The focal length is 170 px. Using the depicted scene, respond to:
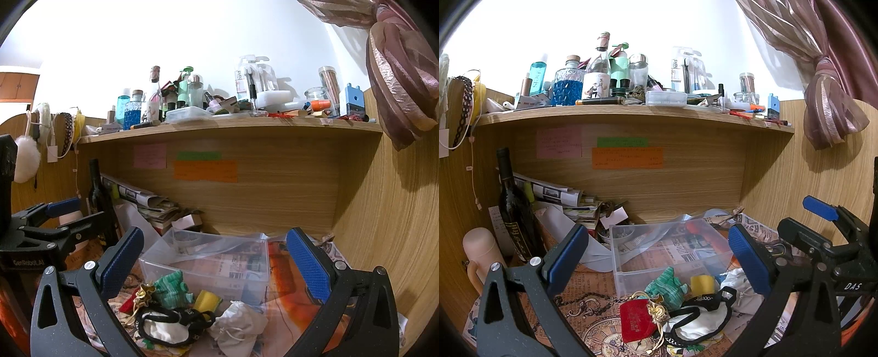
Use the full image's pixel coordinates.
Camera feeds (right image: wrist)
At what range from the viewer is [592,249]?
36.6 cm

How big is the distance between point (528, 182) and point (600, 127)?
0.791 ft

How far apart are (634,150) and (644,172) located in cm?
6.9

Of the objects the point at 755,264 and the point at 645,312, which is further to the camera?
the point at 645,312

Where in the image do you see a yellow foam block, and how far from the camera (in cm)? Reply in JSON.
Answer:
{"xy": [701, 285], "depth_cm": 24.6}

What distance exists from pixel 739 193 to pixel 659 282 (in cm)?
48.8

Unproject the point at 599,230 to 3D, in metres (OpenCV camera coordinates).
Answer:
(-0.159, 0.141, 0.420)

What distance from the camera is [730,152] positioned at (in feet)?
1.79

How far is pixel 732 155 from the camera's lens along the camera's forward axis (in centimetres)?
55.1

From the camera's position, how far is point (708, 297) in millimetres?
214

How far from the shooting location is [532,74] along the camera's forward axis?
24.6 centimetres

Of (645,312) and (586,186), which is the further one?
(586,186)

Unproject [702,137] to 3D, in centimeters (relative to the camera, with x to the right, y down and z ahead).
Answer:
(13.9, -12.6, 50.9)

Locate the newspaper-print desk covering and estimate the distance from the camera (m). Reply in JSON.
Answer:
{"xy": [592, 280], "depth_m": 0.292}

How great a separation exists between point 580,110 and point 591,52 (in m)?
0.32

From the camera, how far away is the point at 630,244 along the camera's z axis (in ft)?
1.37

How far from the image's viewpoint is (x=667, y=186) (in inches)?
20.56

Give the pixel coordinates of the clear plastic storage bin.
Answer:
[667, 247]

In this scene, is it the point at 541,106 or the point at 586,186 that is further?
the point at 586,186

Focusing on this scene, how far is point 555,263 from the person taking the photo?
0.06 meters
